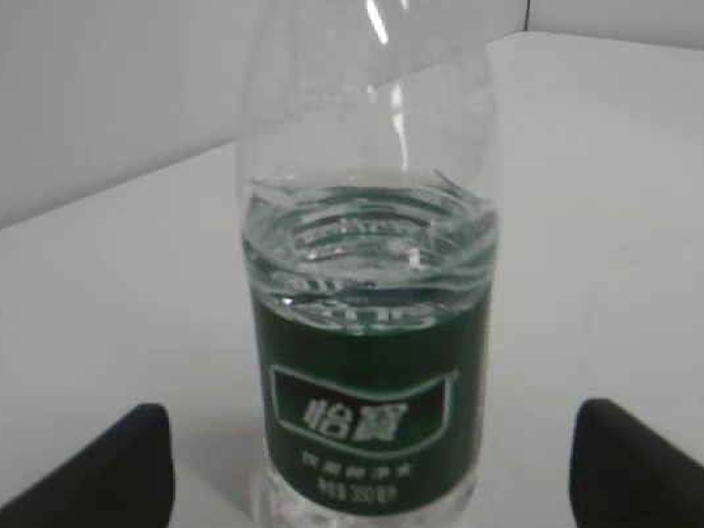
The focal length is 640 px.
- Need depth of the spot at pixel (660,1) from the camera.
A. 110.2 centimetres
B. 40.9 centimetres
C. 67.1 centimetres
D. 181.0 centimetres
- C.
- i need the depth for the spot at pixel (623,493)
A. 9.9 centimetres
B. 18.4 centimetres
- A.
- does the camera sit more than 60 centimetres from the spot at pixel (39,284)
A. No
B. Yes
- A.
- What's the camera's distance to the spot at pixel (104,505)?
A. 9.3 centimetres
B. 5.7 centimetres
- A.
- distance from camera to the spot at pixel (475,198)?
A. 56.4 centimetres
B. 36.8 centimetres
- B.
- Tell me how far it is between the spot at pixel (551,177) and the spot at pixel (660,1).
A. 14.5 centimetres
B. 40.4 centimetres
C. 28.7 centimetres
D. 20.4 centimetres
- B.
